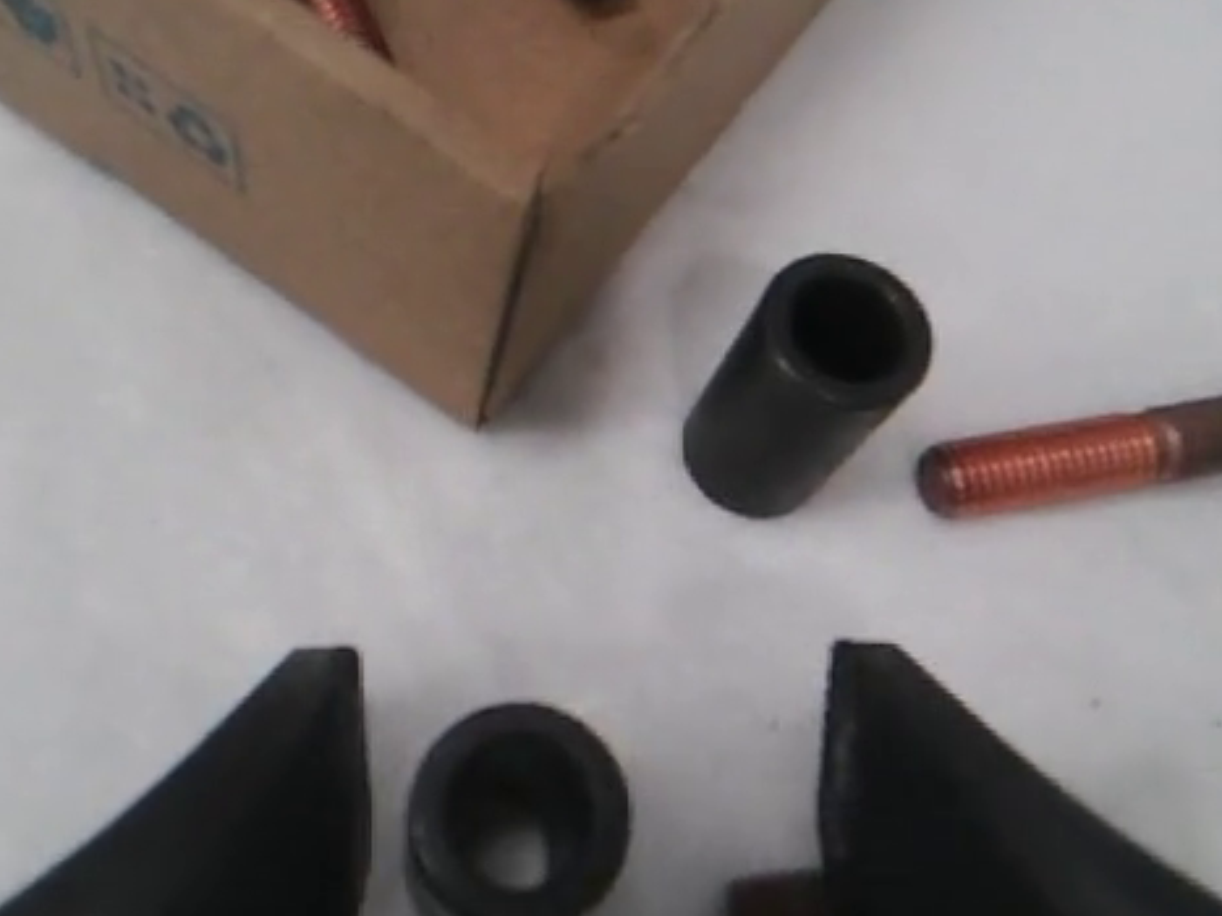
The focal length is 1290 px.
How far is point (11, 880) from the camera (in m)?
0.127
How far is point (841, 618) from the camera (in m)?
0.152
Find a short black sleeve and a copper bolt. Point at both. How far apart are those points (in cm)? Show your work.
Short black sleeve: pixel (516, 823), depth ≈ 13.6 cm
Copper bolt: pixel (1170, 438), depth ≈ 16.0 cm
Gap in the image plane ≈ 8.9 cm
Depth gap = 16.0 − 13.6 = 2.4 cm
Total distance = √(gap in the image plane² + depth gap²) = √(8.9² + 2.4²) = 9.2 cm
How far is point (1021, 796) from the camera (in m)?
0.088
